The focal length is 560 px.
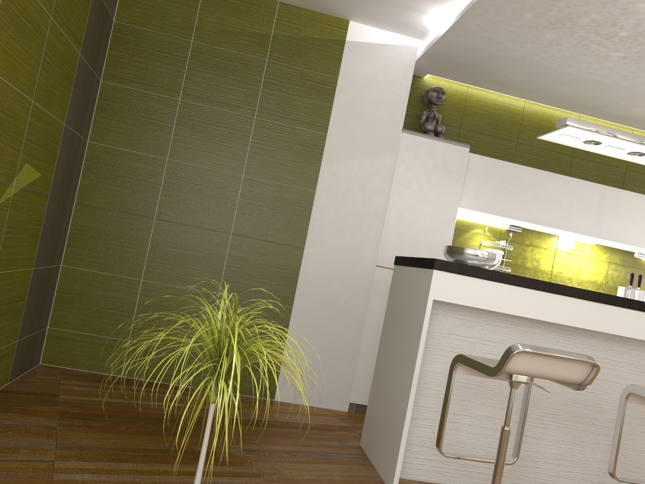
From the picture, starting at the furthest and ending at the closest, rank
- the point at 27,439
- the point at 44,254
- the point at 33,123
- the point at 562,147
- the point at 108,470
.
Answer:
the point at 562,147 → the point at 44,254 → the point at 33,123 → the point at 27,439 → the point at 108,470

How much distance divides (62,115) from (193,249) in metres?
1.18

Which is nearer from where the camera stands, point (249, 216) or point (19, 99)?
point (19, 99)

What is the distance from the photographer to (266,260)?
390 cm

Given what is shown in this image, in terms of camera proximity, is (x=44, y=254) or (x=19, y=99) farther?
(x=44, y=254)

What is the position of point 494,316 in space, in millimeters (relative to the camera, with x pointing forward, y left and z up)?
(2963, -910, -396)

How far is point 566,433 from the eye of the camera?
303cm

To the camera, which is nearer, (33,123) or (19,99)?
(19,99)

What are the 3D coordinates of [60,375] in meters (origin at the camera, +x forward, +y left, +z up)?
(3.50, 1.64, -0.83)

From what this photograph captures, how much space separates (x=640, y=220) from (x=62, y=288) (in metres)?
4.41

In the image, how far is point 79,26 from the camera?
10.2 feet

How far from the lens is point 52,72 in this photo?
2848 mm

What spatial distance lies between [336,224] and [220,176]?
879 millimetres

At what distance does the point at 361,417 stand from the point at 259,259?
51.9 inches

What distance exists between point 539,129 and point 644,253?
140cm

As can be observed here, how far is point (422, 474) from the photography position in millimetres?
2892

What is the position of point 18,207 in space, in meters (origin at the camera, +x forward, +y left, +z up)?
(2.76, 1.50, 0.17)

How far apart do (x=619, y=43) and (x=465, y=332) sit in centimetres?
204

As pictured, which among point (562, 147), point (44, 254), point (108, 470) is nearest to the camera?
point (108, 470)

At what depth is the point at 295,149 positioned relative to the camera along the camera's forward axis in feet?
12.9

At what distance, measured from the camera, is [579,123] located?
10.3 feet

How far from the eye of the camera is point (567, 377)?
7.15 ft

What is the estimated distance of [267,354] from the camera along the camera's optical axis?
1430 millimetres
